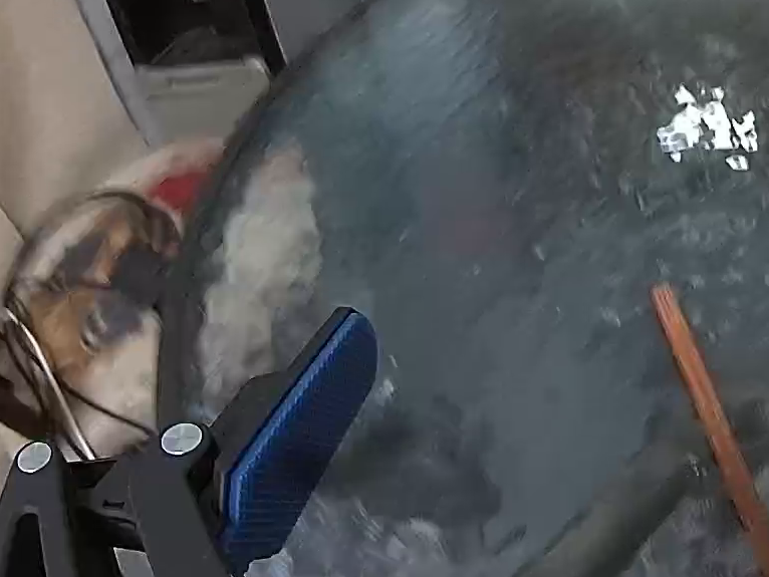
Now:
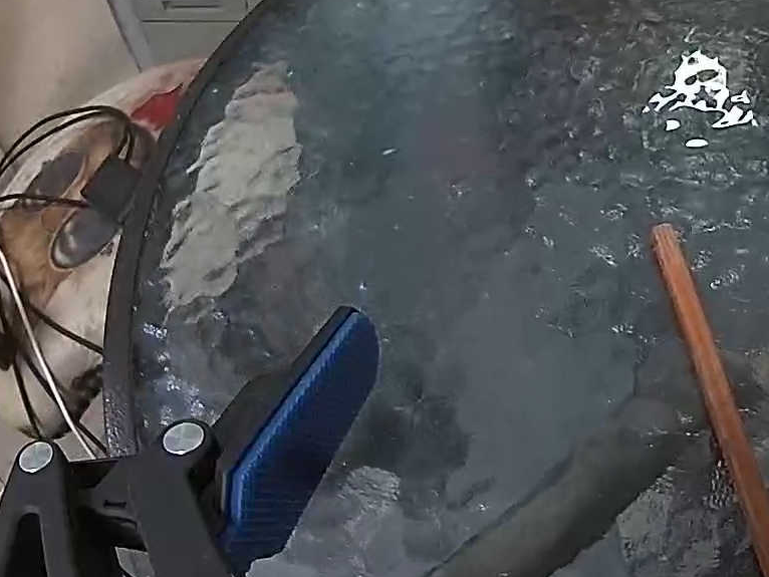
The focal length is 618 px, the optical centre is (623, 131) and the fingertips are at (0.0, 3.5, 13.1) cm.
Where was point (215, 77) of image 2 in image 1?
[233, 167]
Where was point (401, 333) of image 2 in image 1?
[430, 401]
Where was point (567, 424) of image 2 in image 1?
[588, 473]
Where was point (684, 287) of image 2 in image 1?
[685, 342]
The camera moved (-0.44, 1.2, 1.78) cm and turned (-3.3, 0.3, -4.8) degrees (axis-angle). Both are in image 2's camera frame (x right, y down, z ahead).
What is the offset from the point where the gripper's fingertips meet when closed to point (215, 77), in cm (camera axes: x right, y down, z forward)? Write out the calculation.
Same point in image 1: (233, 167)
Lens distortion: too large to triangulate
Estimated depth ≈ 26.9 cm
Right of the camera ≈ -21.2 cm
Down from the camera ≈ -2.8 cm
Offset = (right, down, depth) − fingertips = (-21.2, -2.8, 26.9) − (0.0, 3.5, 13.1) = (-21.2, -6.3, 13.8) cm
Between the fingers? no
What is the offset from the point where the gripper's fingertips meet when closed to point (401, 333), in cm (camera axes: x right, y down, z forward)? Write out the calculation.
Same point in image 1: (430, 401)
Lens distortion: too large to triangulate
Estimated depth ≈ 16.5 cm
Right of the camera ≈ -6.5 cm
Down from the camera ≈ 5.9 cm
Offset = (right, down, depth) − fingertips = (-6.5, 5.9, 16.5) − (0.0, 3.5, 13.1) = (-6.5, 2.4, 3.4) cm
Between the fingers? no
